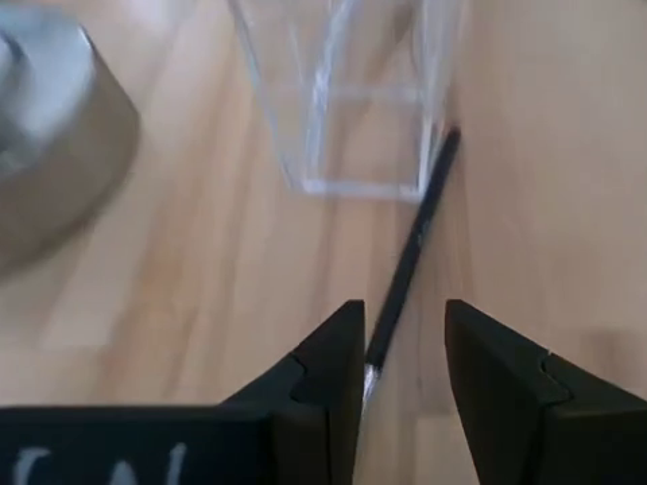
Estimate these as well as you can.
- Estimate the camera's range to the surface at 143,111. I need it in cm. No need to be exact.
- 21 centimetres.
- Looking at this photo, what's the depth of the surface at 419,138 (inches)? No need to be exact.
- 7 inches.
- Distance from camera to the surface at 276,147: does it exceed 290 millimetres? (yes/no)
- No.
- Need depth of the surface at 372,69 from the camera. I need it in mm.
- 205 millimetres.
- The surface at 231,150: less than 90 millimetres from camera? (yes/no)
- No.
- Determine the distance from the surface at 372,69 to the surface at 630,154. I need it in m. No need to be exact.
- 0.12 metres.
